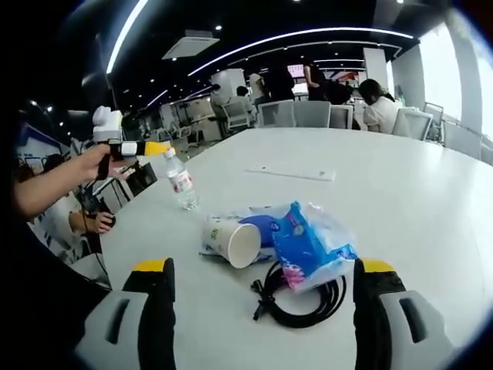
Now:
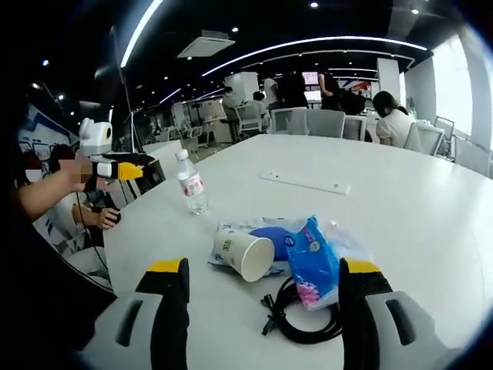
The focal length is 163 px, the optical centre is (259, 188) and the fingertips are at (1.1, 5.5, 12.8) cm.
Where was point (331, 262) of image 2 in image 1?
[313, 243]
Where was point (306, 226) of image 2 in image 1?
[290, 211]
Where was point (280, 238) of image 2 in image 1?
[267, 225]
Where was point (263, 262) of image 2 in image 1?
[249, 248]
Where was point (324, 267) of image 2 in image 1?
[308, 248]
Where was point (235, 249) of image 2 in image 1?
[222, 237]
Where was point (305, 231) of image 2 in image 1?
[289, 216]
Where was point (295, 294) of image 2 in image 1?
[282, 277]
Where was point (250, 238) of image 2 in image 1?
[236, 225]
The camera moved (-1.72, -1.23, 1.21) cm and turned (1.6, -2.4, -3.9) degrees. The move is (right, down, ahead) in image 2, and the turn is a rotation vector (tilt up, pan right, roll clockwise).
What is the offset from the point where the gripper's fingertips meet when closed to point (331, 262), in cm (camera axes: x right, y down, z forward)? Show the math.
Same point in image 1: (313, 243)
Lens distortion: too large to triangulate
Estimated depth ≈ 16.8 cm
Right of the camera ≈ 8.7 cm
Down from the camera ≈ 9.0 cm
Offset = (right, down, depth) - fingertips = (8.7, 9.0, 16.8) - (1.1, 5.5, 12.8) = (7.6, 3.5, 4.0) cm
Would the fingertips close on that exact spot? no
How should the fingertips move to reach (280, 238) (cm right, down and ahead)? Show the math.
Same point in image 1: (267, 225)
Lens distortion: small
Without the rotation = (267, 225) rotated by (-1.6, 2.4, 3.9) degrees = (271, 231)
Shift in x = 271 - 280 = -9 px, too small to triangulate
Estimated depth ≈ 28.0 cm
Right of the camera ≈ 3.8 cm
Down from the camera ≈ 9.0 cm
Offset = (right, down, depth) - fingertips = (3.8, 9.0, 28.0) - (1.1, 5.5, 12.8) = (2.7, 3.5, 15.2) cm
Would the fingertips close on that exact spot? no
